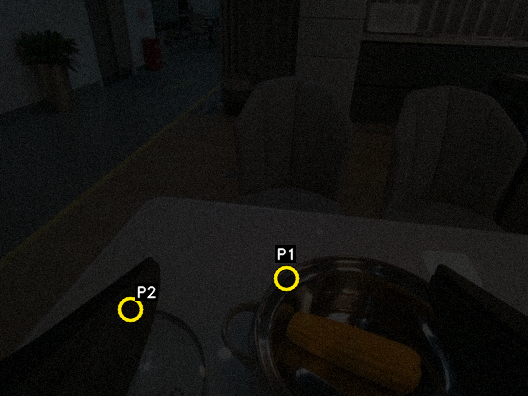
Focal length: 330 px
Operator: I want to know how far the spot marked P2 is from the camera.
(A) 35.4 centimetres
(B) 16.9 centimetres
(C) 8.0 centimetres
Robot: C
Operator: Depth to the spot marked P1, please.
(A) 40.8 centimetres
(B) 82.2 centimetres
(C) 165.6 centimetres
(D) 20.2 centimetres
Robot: A
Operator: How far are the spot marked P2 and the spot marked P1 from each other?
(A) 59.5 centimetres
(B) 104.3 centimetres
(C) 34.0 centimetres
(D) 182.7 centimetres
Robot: C
